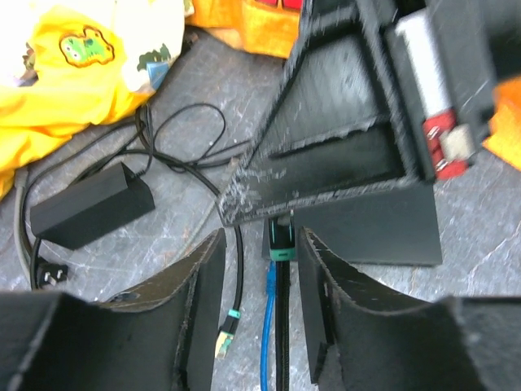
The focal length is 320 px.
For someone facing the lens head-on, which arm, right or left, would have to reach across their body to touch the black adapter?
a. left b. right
a. left

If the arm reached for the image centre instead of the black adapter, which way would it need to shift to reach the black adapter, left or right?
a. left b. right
a. left

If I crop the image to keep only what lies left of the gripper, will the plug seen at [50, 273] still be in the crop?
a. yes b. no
a. yes

